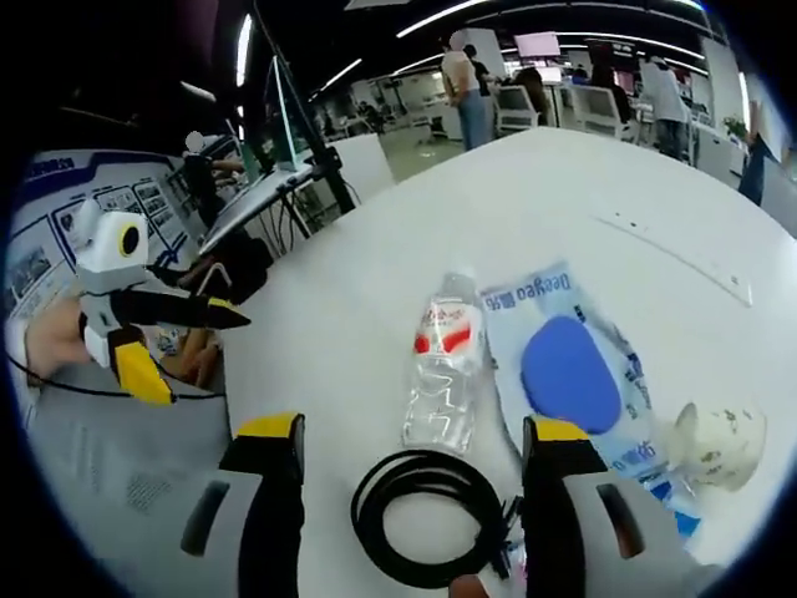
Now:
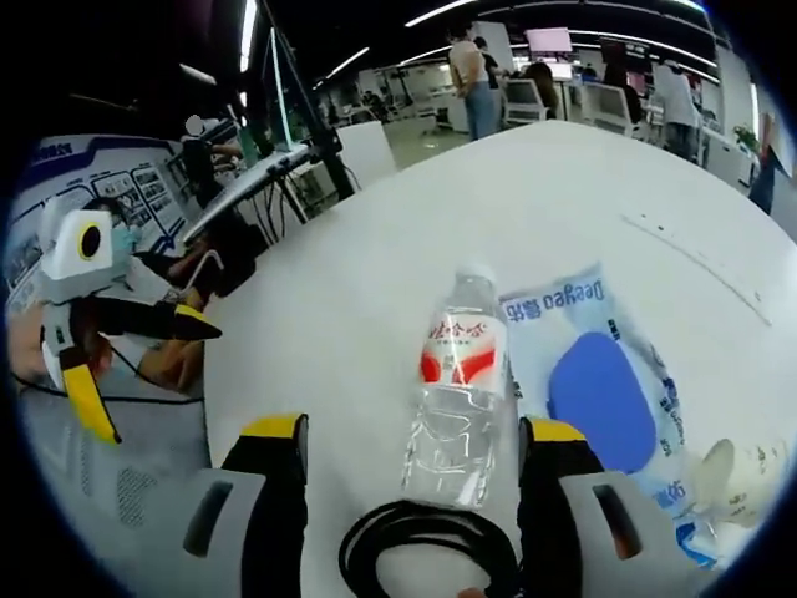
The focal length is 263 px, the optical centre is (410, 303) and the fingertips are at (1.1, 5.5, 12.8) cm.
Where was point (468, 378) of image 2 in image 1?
[450, 348]
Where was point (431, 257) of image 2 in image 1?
[424, 262]
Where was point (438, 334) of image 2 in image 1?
[427, 319]
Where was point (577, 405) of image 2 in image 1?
[547, 377]
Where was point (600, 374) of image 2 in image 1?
[568, 350]
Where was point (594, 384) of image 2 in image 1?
[561, 358]
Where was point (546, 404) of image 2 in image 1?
[519, 375]
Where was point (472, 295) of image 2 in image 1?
[456, 290]
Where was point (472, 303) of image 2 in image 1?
[454, 295]
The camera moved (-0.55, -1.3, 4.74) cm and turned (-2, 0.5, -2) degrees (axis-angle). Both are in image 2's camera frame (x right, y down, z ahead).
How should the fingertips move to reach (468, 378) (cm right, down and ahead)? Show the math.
Same point in image 1: (450, 348)
Lens distortion: small
Corrected for the turn = (450, 348) rotated by (2, -0.5, 2) degrees = (446, 340)
Parallax in y = 340 − 378 = -38 px
Pixels from centre = 340 − 303 = 37 px
Depth = (focal length × move down − pixels from centre × move ahead) ÷ parallax = (263 × (-1.3) − 37 × 4.74) ÷ (-38) = (-341.9 − 175.38) ÷ (-38) = -517.28 ÷ (-38) = 13.6 cm
Right of the camera ≈ 3.2 cm
Down from the camera ≈ 4.1 cm
Offset = (right, down, depth) − fingertips = (3.2, 4.1, 13.6) − (1.1, 5.5, 12.8) = (2.1, -1.4, 0.8) cm
Is that point where the fingertips would close? maybe
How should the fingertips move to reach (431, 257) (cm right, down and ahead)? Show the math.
Same point in image 1: (424, 262)
Lens distortion: small
Corrected for the turn = (424, 262) rotated by (2, -0.5, 2) degrees = (423, 253)
Parallax in x = 423 − 431 = -8 px, too small to triangulate
Depth by eye ≈ 29.7 cm
Right of the camera ≈ 2.5 cm
Down from the camera ≈ -5.3 cm
Offset = (right, down, depth) − fingertips = (2.5, -5.3, 29.7) − (1.1, 5.5, 12.8) = (1.4, -10.8, 16.9) cm
Is that point where the fingertips would close? no
